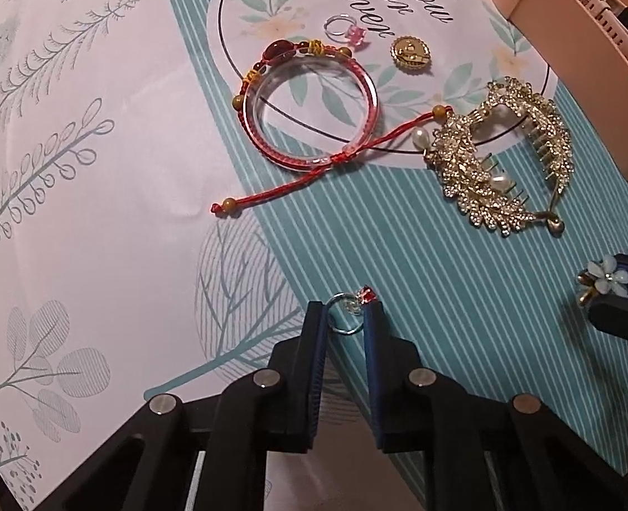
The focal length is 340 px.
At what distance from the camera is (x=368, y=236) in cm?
13.3

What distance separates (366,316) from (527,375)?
8.6cm

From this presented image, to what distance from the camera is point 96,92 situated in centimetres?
14.3

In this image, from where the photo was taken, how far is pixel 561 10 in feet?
0.342

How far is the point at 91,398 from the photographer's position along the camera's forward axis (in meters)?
0.131

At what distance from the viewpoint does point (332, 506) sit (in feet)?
0.411

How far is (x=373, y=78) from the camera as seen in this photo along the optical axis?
5.47 inches

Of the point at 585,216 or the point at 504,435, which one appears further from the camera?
the point at 585,216

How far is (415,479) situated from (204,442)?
10.3cm

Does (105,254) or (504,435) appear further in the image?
(105,254)

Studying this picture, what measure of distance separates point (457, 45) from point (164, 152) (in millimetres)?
152

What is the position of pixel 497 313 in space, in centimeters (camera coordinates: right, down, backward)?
(7.7, 2.6, -12.9)

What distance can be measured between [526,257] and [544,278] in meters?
0.015

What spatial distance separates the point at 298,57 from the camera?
0.459ft

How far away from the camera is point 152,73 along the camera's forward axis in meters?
0.142

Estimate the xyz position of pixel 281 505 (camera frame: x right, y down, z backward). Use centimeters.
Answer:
(-1.8, 11.4, -12.6)

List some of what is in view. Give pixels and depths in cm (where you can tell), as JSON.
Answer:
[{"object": "gold leaf hair comb", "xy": [503, 157], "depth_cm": 13.4}, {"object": "red cord bracelet", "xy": [311, 113]}, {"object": "pink-stone ring", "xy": [347, 32]}, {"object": "gold round charm", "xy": [410, 52], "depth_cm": 13.5}, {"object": "red stone", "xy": [353, 308], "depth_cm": 13.2}]

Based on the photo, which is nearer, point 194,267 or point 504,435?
point 504,435
